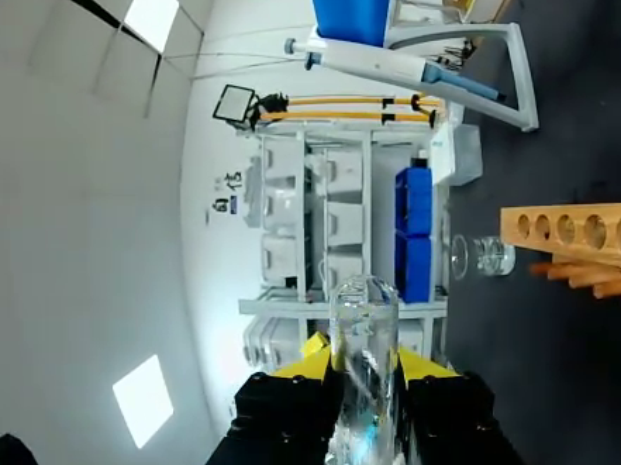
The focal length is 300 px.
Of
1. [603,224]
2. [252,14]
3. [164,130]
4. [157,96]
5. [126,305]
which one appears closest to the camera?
[603,224]

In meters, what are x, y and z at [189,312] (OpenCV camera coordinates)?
(-1.206, 0.747, 2.663)

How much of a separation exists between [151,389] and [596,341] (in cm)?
261.3

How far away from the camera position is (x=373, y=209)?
7.634ft

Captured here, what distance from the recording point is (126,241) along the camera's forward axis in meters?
1.908

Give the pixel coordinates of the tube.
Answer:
(364, 314)

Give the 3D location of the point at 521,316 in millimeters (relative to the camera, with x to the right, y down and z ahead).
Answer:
(283, 115, 318)

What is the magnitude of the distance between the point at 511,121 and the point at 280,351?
1.990m

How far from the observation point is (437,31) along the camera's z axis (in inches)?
11.18

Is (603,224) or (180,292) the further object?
(180,292)

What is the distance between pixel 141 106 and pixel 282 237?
1559mm

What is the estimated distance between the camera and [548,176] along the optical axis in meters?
0.259

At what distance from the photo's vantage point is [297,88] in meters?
2.382

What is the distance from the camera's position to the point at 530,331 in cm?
29.2

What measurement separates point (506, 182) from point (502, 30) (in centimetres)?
23.3

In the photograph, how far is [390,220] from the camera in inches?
91.17

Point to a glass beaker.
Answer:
(473, 255)

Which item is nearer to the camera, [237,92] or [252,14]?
[237,92]

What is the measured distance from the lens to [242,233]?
252.1 cm
